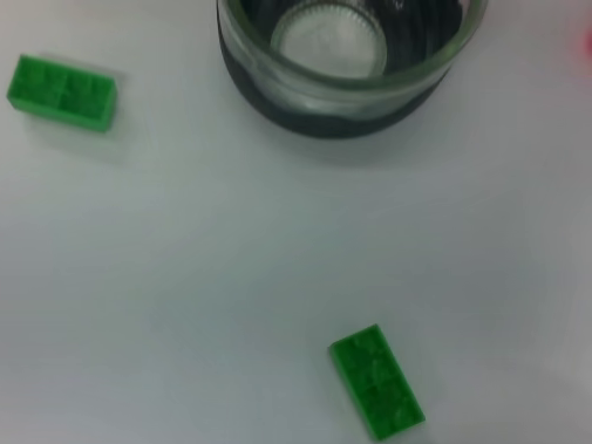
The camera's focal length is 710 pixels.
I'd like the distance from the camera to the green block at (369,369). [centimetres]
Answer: The camera is 21.3 cm from the green block at (369,369).
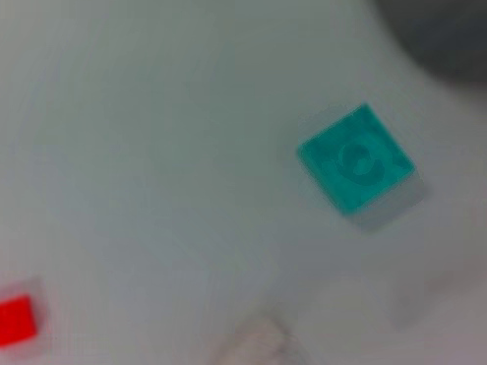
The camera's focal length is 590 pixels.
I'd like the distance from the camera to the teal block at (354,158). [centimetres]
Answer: The camera is 23.0 cm from the teal block at (354,158).
